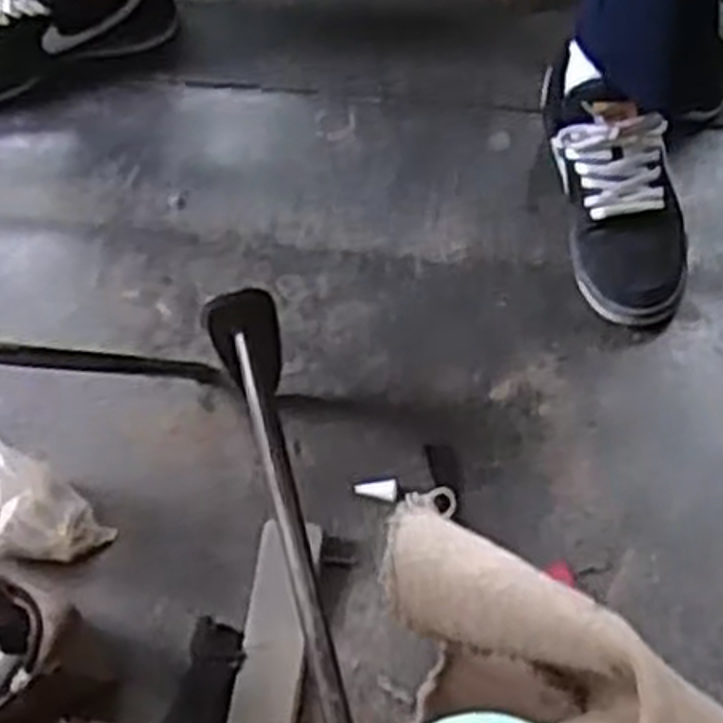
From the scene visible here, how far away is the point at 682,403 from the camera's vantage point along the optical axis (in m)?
0.868

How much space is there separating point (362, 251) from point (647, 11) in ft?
1.009

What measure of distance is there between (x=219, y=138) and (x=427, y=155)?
0.189 metres

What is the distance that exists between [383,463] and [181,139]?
1.222 feet

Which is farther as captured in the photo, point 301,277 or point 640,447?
point 301,277

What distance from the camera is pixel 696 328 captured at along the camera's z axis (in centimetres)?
89.8

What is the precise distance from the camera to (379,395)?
0.894 m

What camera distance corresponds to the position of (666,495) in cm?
83.3

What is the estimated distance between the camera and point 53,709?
78.0 centimetres

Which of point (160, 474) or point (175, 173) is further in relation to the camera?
point (175, 173)

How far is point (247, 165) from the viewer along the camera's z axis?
102.6 cm

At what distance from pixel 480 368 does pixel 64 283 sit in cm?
35.4

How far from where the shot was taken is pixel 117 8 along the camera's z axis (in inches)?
41.09

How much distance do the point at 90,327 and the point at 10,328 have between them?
2.51 inches

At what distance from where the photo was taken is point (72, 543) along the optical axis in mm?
830

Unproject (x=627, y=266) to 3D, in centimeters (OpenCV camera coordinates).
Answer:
(21.2, -7.5, 88.2)

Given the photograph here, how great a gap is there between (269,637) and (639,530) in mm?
282

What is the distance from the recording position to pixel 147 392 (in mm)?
909

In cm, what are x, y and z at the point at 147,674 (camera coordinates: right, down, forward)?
(-14.7, 21.8, 78.7)

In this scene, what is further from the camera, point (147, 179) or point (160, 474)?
point (147, 179)

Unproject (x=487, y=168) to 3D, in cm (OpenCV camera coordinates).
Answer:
(11.2, -16.9, 99.5)
